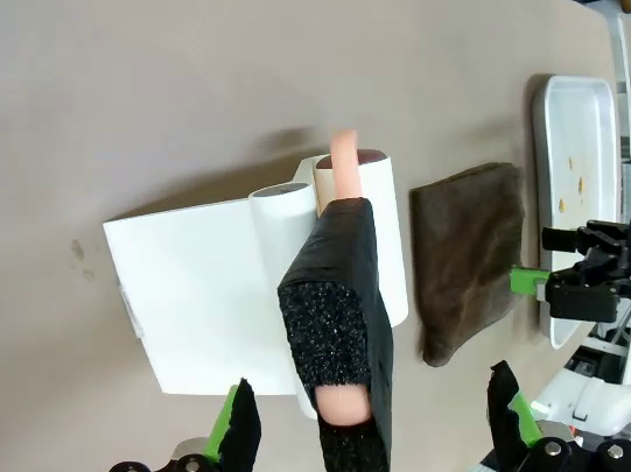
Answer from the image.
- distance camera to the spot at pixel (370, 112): 290 millimetres
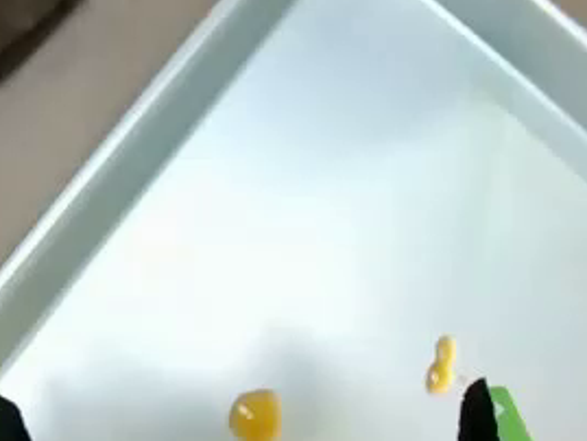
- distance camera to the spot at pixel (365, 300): 263 millimetres
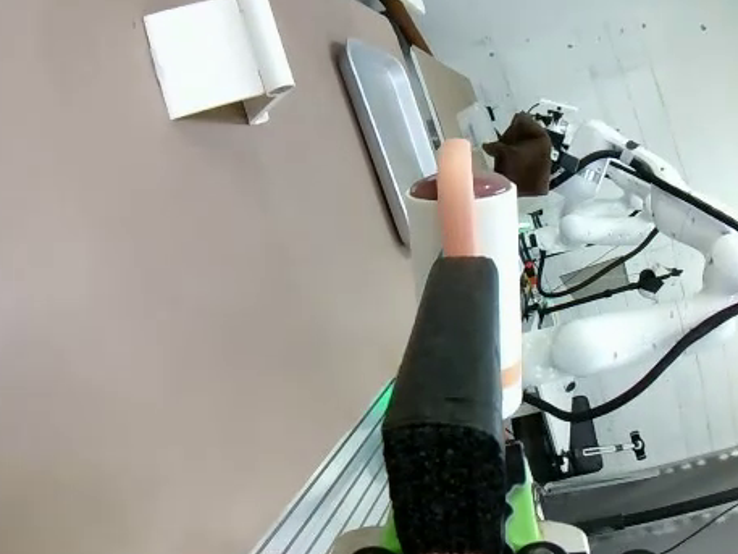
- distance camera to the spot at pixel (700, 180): 3385 millimetres
